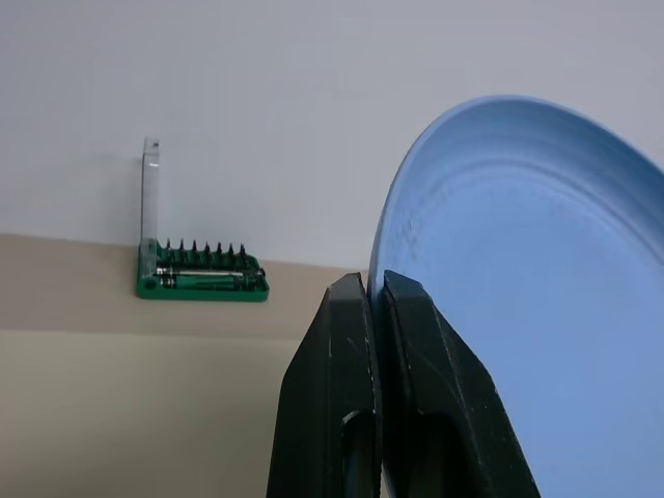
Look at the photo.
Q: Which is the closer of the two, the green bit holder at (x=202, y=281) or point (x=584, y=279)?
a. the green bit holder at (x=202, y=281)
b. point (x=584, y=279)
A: b
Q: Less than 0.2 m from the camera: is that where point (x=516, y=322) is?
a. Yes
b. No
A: a
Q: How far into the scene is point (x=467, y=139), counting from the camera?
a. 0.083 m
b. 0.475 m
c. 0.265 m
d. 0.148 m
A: d
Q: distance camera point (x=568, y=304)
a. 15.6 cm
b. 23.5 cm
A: a
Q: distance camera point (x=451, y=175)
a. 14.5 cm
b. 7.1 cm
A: a
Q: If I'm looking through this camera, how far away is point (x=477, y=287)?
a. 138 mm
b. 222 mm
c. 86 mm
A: a
